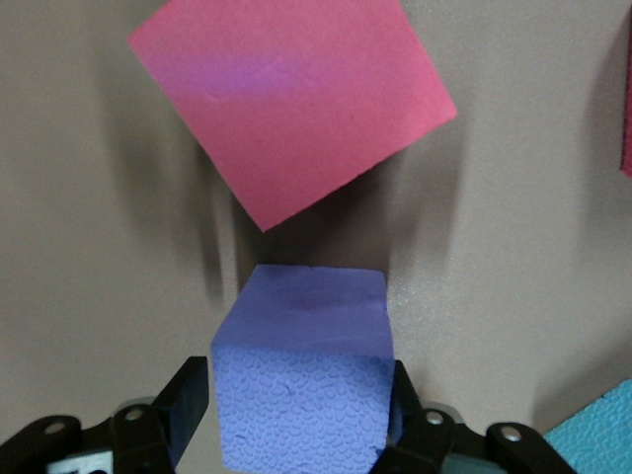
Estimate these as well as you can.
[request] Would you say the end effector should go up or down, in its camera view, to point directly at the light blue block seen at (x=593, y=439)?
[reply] down
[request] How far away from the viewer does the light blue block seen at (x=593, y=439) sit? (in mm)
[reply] 176mm
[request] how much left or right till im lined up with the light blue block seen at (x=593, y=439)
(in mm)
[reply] right by 137mm
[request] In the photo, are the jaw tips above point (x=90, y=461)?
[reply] yes
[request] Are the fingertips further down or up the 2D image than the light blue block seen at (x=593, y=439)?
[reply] up
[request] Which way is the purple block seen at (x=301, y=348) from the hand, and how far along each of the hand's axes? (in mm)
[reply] right by 5mm, up by 31mm, back by 39mm
